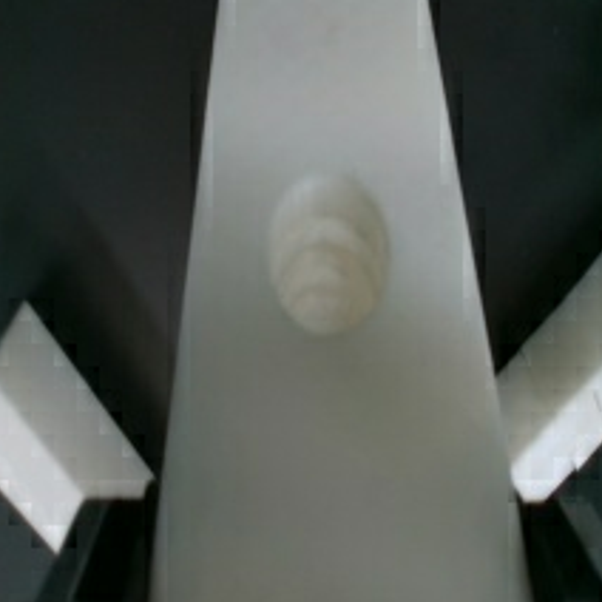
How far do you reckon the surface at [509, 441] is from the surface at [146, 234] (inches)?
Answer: approx 6.3 inches
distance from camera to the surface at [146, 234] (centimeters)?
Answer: The surface at [146, 234] sits about 18.0 centimeters away.
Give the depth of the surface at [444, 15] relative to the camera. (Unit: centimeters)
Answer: That's 16.9 centimeters.
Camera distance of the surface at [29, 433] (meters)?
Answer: 0.165 meters or so.
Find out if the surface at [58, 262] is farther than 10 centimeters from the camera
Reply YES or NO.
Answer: YES
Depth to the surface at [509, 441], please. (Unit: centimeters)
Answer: Around 19.3 centimeters.
